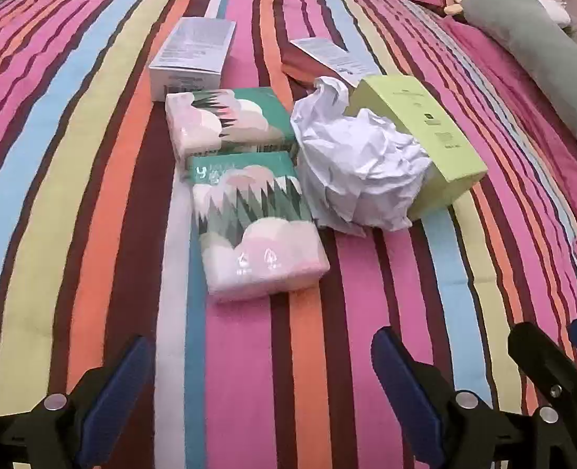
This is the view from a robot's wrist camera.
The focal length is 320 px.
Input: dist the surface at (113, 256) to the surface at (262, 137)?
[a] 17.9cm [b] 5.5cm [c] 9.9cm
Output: c
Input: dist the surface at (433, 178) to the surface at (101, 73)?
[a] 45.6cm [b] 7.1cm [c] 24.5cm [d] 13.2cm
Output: c
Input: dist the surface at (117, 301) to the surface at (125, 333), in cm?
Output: 1.5cm.
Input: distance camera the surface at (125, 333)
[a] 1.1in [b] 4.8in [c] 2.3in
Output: b
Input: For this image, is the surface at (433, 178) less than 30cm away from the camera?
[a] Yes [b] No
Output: a
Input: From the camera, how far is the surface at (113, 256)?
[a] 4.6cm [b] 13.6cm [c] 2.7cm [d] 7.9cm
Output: b
